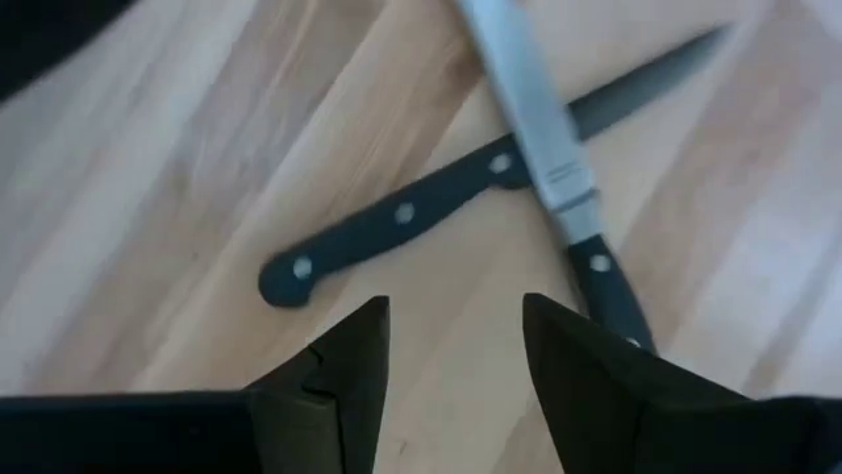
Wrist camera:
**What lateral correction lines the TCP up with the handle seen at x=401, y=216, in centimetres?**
Left 1.9 cm

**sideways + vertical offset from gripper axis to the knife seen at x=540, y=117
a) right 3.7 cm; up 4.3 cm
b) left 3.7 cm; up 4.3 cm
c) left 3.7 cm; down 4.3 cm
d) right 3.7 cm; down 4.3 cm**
a

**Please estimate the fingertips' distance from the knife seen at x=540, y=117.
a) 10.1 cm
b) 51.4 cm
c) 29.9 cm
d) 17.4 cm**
a

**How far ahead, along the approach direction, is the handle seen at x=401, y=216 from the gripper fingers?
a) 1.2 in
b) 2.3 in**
b

